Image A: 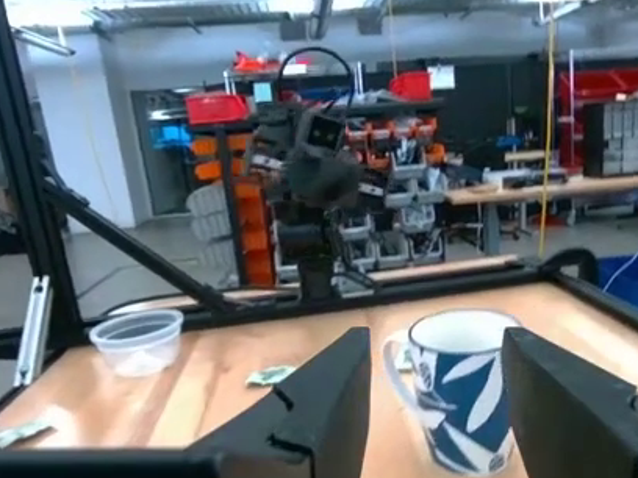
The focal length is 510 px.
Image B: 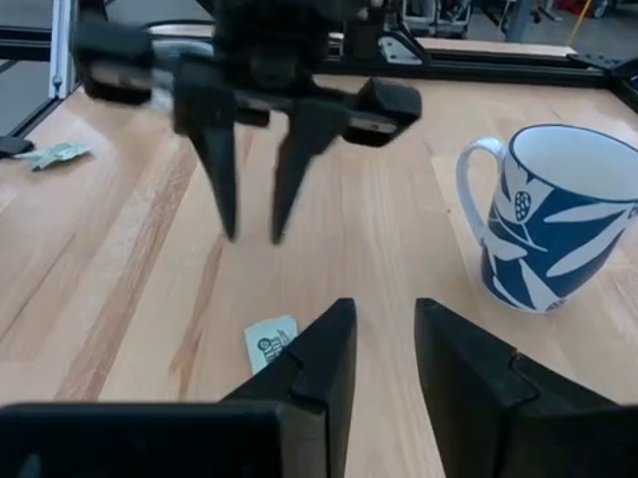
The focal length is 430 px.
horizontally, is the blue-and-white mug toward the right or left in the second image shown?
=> Right
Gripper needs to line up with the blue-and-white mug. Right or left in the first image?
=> Right
